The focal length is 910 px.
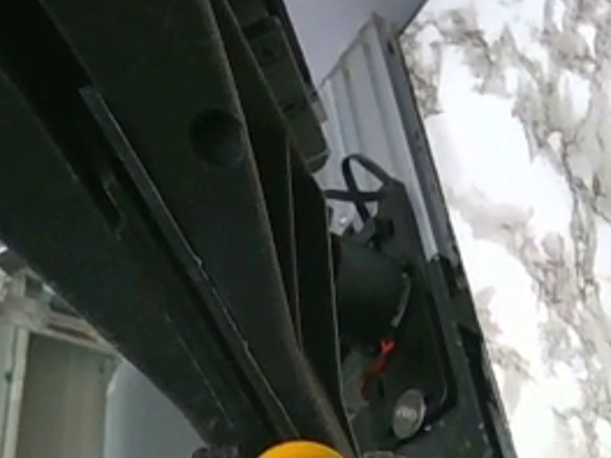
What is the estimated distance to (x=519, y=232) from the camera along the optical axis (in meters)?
0.52

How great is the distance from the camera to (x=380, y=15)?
784 mm

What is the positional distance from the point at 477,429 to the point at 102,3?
402 millimetres

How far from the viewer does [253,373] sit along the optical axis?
0.510 feet

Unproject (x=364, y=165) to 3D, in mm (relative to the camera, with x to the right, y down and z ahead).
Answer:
(45, -46, 689)

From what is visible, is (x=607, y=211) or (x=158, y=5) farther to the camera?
(x=607, y=211)

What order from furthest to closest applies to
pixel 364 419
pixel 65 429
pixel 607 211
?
pixel 65 429 → pixel 364 419 → pixel 607 211

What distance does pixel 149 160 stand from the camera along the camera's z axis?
14.2 centimetres

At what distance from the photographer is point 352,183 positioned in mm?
689

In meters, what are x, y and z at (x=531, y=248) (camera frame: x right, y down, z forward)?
(0.126, 0.011, 0.505)

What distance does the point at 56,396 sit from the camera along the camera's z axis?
2.53m

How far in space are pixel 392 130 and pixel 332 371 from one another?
1.713 ft

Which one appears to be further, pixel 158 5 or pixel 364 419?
pixel 364 419

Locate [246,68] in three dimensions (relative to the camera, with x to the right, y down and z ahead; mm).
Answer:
(-10, -28, 168)

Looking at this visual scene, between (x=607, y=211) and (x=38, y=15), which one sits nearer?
(x=38, y=15)

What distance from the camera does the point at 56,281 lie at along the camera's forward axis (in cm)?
14.8

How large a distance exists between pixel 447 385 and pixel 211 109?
15.82 inches

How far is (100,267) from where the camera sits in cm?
14.8

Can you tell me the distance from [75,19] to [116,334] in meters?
0.05

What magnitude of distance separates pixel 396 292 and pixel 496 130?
11.9cm

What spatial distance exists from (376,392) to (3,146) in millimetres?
466

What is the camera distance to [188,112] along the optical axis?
5.50 inches

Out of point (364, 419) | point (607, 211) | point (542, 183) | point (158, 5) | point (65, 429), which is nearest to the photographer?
point (158, 5)
